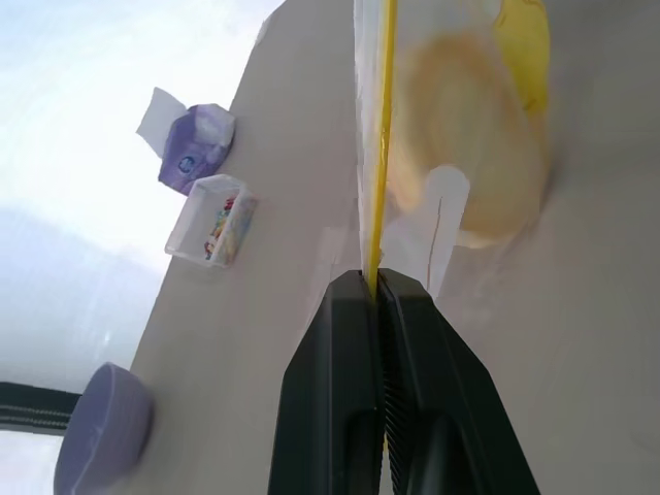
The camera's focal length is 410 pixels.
**Work out how far the point at <395, 332> is from the camera's viewpoint.
a: 3.2 cm b: 7.1 cm**
b

**Work out how far the point at <248, 273> is from the camera's viewpoint.
a: 7.5 cm b: 38.9 cm c: 22.5 cm d: 13.0 cm**
b

**Work out how far the point at <106, 169> is from the camera's viewpoint.
a: 37.6 cm b: 79.7 cm**
b

